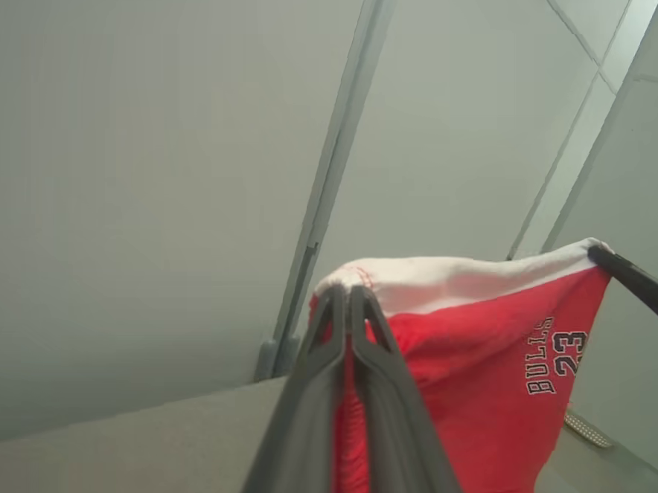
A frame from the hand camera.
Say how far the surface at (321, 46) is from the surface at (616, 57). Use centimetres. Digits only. 111.4
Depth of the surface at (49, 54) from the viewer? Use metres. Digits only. 0.467
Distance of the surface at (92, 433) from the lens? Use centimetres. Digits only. 42.0
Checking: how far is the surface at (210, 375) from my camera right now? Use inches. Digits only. 31.3
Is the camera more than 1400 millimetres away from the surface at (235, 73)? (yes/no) No.
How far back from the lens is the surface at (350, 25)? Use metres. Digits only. 0.657
